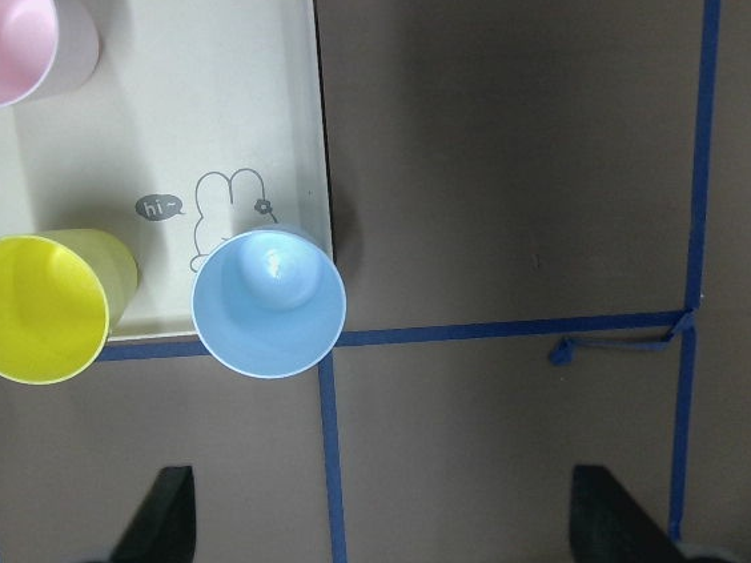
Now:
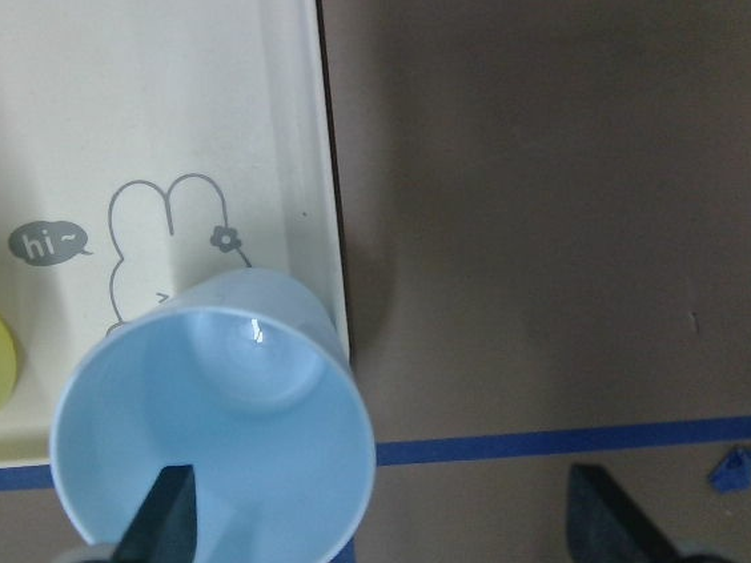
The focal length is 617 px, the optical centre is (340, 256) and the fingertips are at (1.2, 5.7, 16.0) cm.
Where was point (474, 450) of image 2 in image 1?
[407, 336]
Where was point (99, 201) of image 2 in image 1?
[190, 183]
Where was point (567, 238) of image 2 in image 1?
[464, 209]
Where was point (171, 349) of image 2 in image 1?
[232, 268]
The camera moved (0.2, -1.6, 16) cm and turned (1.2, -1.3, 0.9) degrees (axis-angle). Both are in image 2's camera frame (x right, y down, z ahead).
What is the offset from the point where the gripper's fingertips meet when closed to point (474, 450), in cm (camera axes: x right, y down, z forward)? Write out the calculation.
Match in image 1: (407, 336)
Lens distortion: small
Corrected for the turn = (407, 336) rotated by (-1.2, 1.3, -0.9) degrees = (423, 348)
Parallax in y = 348 - 450 = -102 px
Pixels from centre = 348 - 256 = 92 px
Depth = (focal length * move down - pixels from centre * move ahead) / parallax = (617 * (-1.6) - 92 * 16) / (-102) = (-987.2 - 1472) / (-102) = -2459.2 / (-102) = 24.1 cm
Right of the camera = (x - centre x) * depth / focal length = (474 - 340) * 24.1 / 617 = 5.2 cm
Down from the camera = (y - centre y) * depth / focal length = (450 - 256) * 24.1 / 617 = 7.6 cm
Offset = (right, down, depth) - fingertips = (5.2, 7.6, 24.1) - (1.2, 5.7, 16.0) = (4.0, 1.9, 8.1) cm
Would the fingertips close on that exact spot? no
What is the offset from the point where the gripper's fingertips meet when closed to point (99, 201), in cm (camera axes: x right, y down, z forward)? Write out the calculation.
Match in image 1: (190, 183)
Lens distortion: small
Corrected for the turn = (190, 183) rotated by (-1.2, 1.3, -0.9) degrees = (204, 199)
Parallax in x = 204 - 99 = 105 px
Pixels from centre = 204 - 340 = -136 px
Depth = (focal length * move right - pixels from centre * move ahead) / parallax = (617 * 0.2 - (-136) * 16) / 105 = (123.4 - (-2176)) / 105 = 2299.4 / 105 = 21.9 cm
Right of the camera = (x - centre x) * depth / focal length = (99 - 340) * 21.9 / 617 = -8.6 cm
Down from the camera = (y - centre y) * depth / focal length = (201 - 256) * 21.9 / 617 = -2.0 cm
Offset = (right, down, depth) - fingertips = (-8.6, -2.0, 21.9) - (1.2, 5.7, 16.0) = (-9.8, -7.7, 5.9) cm
Would the fingertips close on that exact spot? no
